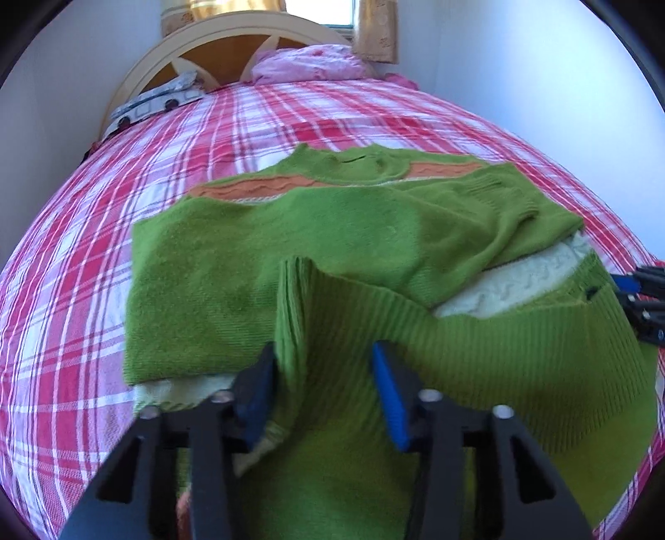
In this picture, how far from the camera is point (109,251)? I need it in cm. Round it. 19 centimetres.
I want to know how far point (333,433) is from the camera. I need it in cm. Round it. Maybe 9 centimetres.
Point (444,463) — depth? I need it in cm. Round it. That's 5 centimetres.
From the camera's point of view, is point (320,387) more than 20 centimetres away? no
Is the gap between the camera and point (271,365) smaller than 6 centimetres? no
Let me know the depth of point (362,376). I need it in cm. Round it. Maybe 11 centimetres.
